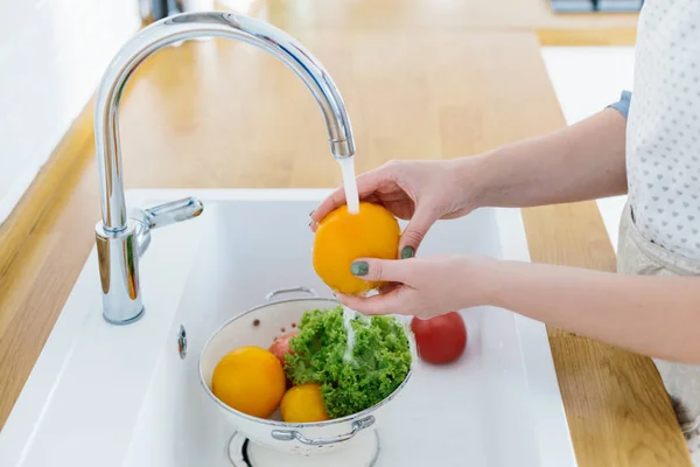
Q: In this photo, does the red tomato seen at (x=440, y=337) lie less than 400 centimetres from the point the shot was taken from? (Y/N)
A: Y.
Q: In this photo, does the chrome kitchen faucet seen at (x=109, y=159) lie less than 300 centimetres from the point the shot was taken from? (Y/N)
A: Y.
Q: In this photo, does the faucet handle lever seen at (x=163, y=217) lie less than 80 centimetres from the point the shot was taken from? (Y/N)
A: N.
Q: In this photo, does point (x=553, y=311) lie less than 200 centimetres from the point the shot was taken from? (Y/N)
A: Y.
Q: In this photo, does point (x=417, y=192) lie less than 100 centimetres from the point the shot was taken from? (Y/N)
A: N.
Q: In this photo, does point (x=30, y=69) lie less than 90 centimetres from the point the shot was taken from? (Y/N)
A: N.
